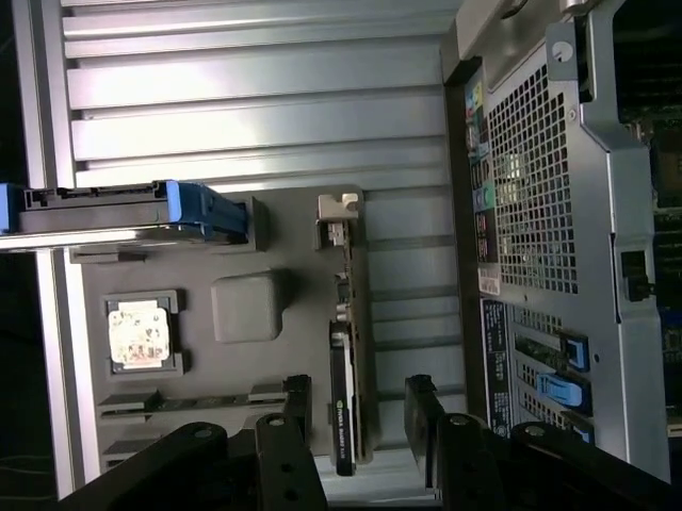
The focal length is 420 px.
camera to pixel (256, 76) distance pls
32.5 centimeters
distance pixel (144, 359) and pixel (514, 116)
29.5 centimeters
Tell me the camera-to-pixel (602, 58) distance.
17.6 centimeters
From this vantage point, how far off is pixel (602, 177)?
16.5 centimeters
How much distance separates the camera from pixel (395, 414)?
33.3 centimeters
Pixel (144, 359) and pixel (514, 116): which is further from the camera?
pixel (144, 359)
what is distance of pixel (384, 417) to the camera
33.3 centimeters
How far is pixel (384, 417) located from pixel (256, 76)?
28.7 centimeters
